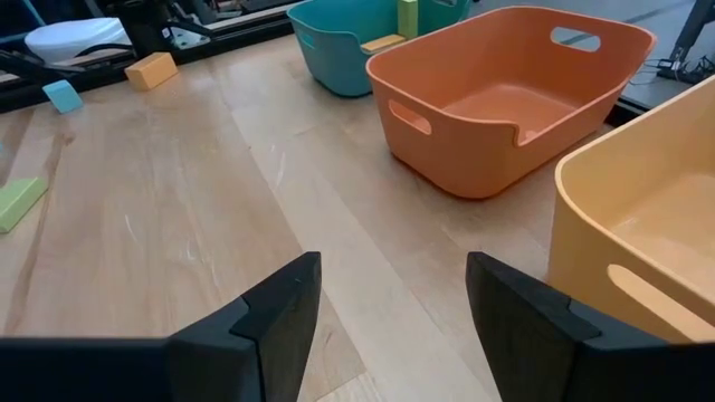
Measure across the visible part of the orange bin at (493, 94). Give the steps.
Real span: about 21.5 cm
Opposite edges: (387, 141), (654, 43)
Apparent span = sqrt((654 - 387)^2 + (141 - 43)^2) = 284 px
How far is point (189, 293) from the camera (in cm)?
24.4
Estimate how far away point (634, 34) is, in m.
0.286
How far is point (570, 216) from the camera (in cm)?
16.0
